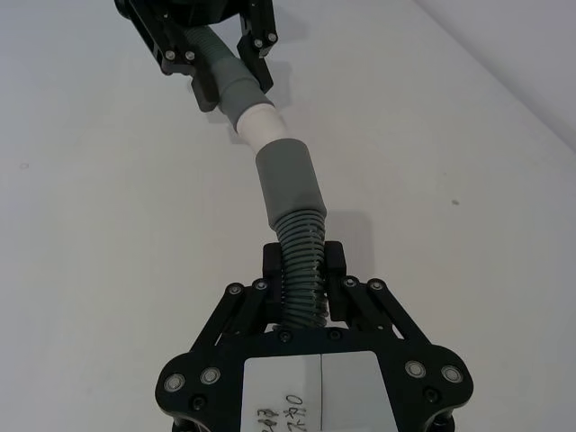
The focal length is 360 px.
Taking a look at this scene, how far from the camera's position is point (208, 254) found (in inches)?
9.39

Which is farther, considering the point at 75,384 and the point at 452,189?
the point at 452,189

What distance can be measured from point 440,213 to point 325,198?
85mm

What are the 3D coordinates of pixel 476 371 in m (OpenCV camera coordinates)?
(0.111, 0.092, 0.208)

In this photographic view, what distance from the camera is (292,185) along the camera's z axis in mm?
169

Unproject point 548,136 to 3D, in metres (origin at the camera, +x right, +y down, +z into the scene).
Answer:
(0.223, -0.069, 0.302)

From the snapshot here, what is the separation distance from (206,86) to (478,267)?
208mm

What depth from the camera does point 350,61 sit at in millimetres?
341

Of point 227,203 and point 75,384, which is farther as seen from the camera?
point 227,203

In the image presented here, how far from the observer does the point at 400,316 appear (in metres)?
0.136

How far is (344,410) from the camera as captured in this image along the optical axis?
9.4 centimetres

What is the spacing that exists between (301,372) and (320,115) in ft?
0.790

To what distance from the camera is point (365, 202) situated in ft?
0.859

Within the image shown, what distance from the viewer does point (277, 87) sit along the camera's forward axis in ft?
1.047

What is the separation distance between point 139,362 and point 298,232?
12.7 cm

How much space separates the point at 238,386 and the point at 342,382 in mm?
30

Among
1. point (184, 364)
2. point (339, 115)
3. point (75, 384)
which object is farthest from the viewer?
point (339, 115)

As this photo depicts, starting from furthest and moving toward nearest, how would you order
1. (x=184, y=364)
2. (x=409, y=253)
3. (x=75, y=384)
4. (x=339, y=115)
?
(x=339, y=115), (x=409, y=253), (x=75, y=384), (x=184, y=364)

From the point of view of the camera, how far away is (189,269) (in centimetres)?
23.3

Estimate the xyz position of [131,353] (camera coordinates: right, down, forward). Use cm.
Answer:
(-9.3, 8.1, 20.7)

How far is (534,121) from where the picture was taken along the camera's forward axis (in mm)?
311

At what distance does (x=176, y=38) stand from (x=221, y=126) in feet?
0.368

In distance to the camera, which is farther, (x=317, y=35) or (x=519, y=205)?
(x=317, y=35)
